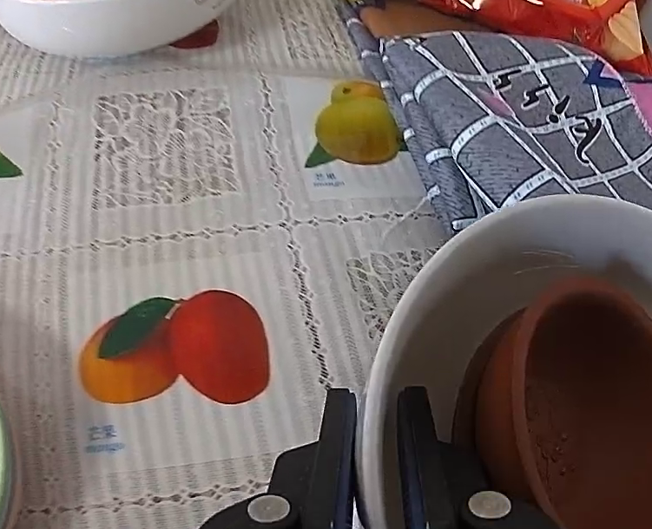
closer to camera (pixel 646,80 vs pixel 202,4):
Pixel 202,4
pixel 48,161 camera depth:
259 millimetres
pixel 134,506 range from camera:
184 millimetres
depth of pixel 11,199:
245 millimetres
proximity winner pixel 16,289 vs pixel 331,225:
Pixel 16,289
